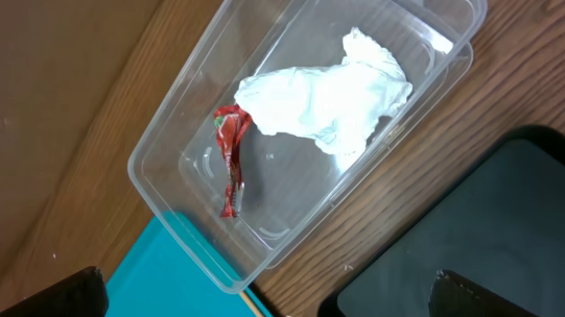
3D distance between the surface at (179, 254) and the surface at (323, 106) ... 29.2 centimetres.
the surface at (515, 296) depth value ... 31.2 centimetres.
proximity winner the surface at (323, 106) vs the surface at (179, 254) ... The surface at (323, 106).
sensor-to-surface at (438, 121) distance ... 33.5 centimetres.
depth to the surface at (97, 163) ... 53.5 centimetres.
